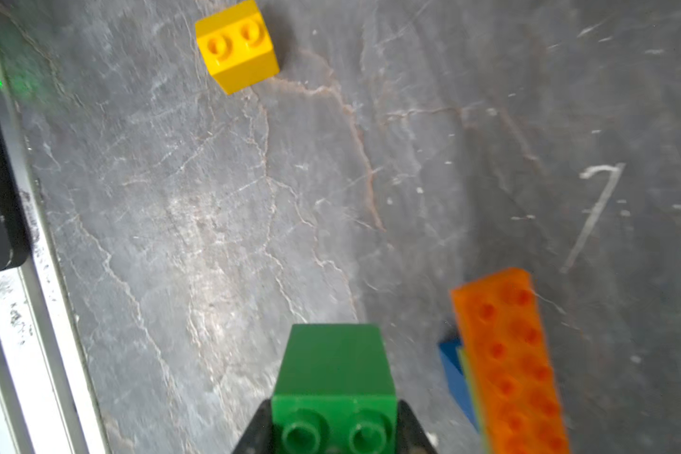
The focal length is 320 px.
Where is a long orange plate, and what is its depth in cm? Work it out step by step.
Pixel: (513, 382)
Edges: (476, 408), (556, 390)
Apparent size = √((556 - 476)² + (408 - 390)²) = 82 px
Physical size ≈ 3.4 cm
Depth = focal length · physical size / apparent size = 320 · 3.4 / 82 = 13.3 cm
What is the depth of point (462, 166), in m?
0.183
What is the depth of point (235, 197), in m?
0.177
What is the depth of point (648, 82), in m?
0.185
